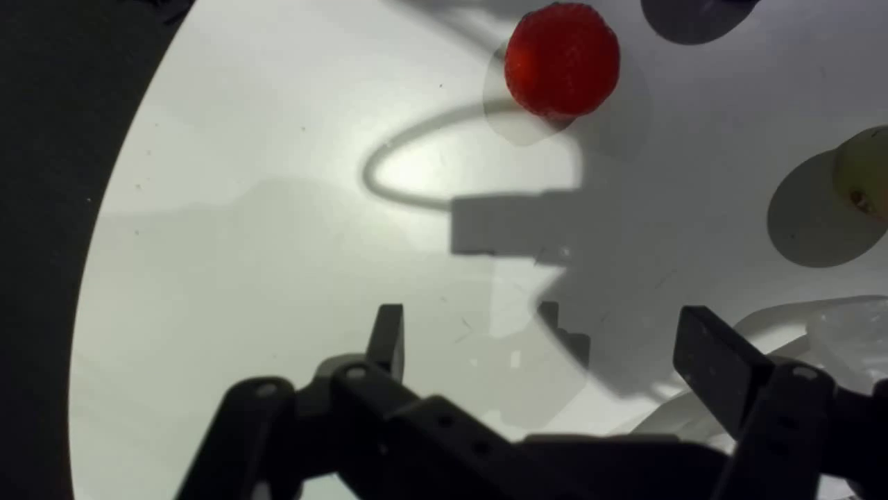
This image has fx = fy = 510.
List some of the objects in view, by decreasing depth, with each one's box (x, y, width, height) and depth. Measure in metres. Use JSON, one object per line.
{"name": "clear plastic bag", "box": [807, 299, 81, 95], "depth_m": 0.211}
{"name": "red ball", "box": [504, 3, 116, 116], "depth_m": 0.189}

